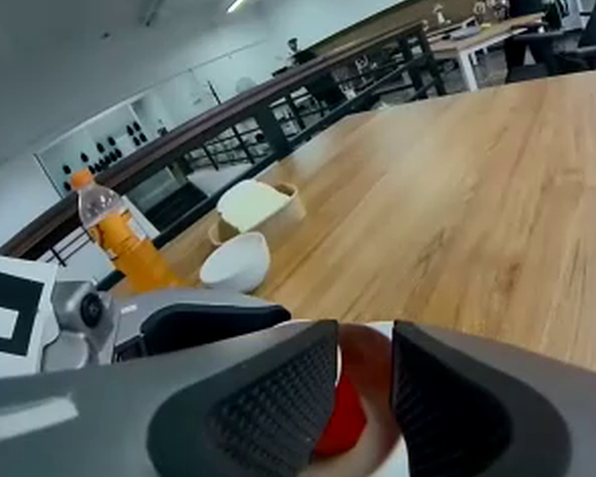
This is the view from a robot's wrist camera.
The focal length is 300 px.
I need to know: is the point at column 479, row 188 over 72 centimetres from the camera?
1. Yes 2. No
2.

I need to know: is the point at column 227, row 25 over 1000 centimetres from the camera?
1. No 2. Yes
1.

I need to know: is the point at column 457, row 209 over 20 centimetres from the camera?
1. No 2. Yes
2.

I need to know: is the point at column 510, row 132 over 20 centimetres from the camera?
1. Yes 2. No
1.

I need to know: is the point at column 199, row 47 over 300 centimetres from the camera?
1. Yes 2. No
1.

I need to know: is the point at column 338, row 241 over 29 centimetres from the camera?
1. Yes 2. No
1.

